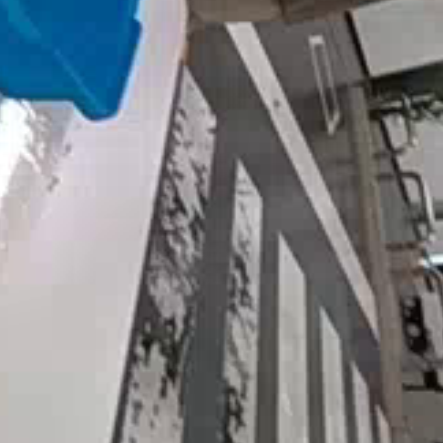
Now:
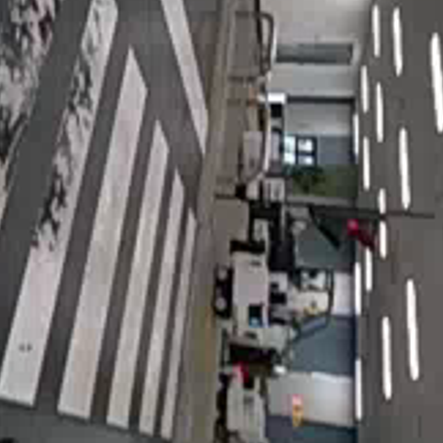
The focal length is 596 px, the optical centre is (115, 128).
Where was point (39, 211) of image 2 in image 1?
[218, 437]
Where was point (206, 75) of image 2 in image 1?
[361, 248]
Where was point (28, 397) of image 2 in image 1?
out of view
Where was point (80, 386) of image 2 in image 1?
out of view
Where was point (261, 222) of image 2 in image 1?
out of view
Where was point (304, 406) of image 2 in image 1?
out of view
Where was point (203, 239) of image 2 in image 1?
out of view
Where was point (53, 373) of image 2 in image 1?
out of view
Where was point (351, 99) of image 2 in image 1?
out of view
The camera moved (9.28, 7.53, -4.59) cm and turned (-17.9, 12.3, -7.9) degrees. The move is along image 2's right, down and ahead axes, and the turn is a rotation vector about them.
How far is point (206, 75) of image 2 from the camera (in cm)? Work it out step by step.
In image 1: (361, 248)
Lens distortion: small
Corrected for the turn = (361, 248) rotated by (17.9, -12.3, 7.9) degrees = (213, 80)
Shift in x = 213 - 206 = 7 px, too small to triangulate
Estimated depth ≈ 711.1 cm
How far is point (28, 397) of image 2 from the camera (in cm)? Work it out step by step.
In image 1: out of view, so can't triangulate
Estimated depth ≈ 260.3 cm
